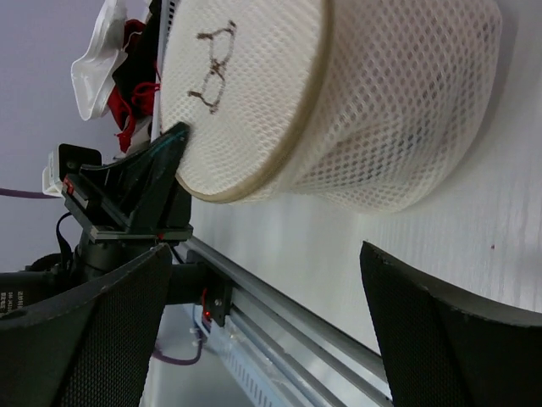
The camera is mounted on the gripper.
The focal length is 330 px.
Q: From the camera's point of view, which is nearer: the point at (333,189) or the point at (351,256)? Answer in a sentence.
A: From the camera's viewpoint, the closer of the point at (333,189) and the point at (351,256) is the point at (333,189).
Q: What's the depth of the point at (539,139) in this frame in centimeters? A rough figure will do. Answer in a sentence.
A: From the viewpoint of this photo, the point at (539,139) is 16 cm away.
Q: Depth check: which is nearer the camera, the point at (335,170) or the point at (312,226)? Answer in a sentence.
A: Of the point at (335,170) and the point at (312,226), the shallower in depth is the point at (335,170).
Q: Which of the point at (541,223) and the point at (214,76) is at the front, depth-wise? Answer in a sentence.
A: Out of the point at (541,223) and the point at (214,76), closest to the camera is the point at (541,223).
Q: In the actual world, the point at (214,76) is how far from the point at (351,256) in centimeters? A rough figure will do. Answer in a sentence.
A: The vector from the point at (214,76) to the point at (351,256) has a length of 17 cm.
